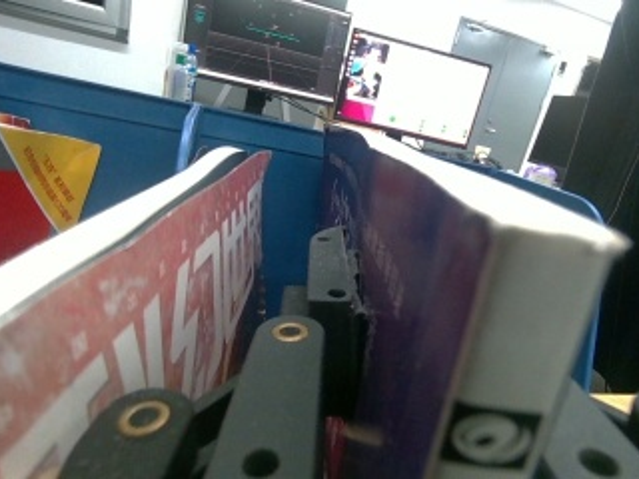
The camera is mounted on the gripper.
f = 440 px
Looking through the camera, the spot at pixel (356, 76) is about 174 centimeters away.
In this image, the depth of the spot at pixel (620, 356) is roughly 148 centimeters.
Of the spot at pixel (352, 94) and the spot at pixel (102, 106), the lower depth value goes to the spot at pixel (102, 106).
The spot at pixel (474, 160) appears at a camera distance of 190 centimeters.
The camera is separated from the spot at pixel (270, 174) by 22 centimeters.
